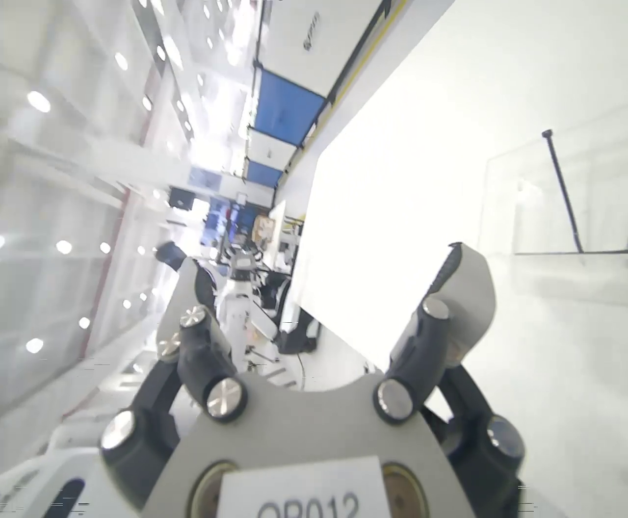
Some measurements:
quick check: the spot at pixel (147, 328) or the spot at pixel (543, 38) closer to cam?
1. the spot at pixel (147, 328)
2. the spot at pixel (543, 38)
2
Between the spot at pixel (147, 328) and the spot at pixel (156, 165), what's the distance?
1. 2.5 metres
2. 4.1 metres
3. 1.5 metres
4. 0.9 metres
2
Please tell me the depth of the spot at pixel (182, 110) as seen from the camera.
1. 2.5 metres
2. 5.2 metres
2
